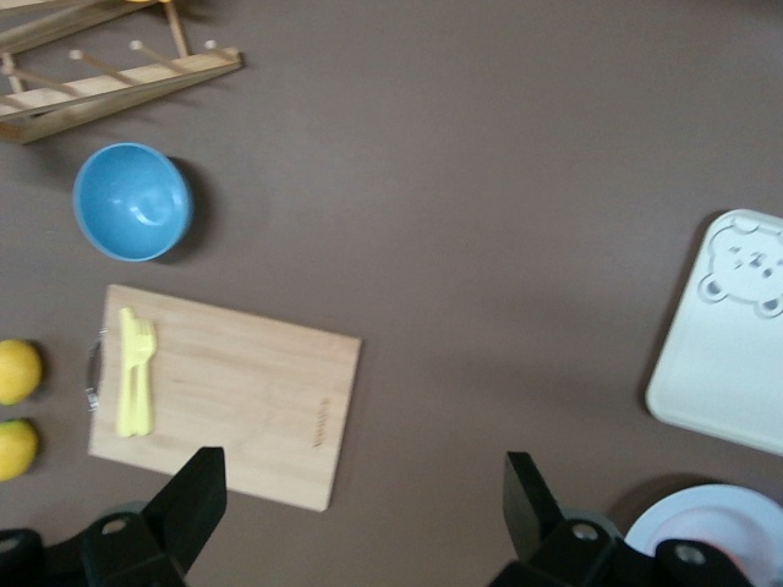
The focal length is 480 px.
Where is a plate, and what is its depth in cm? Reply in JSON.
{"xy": [732, 519], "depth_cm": 59.1}
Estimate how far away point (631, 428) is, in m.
0.59
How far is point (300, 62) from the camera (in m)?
0.56
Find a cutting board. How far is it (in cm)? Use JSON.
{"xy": [253, 385], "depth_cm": 60.6}
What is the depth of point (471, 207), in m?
0.57
